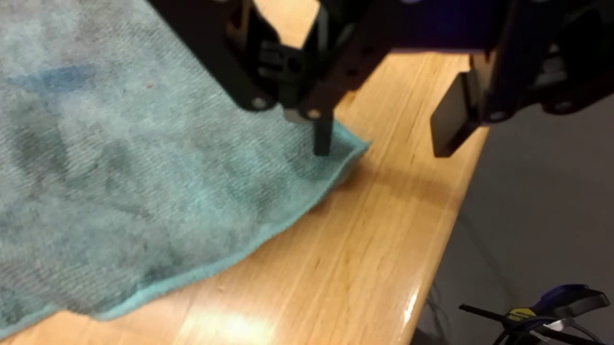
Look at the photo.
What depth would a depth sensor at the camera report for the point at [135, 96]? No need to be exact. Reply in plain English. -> The camera is separated from the point at [135, 96] by 18 cm.
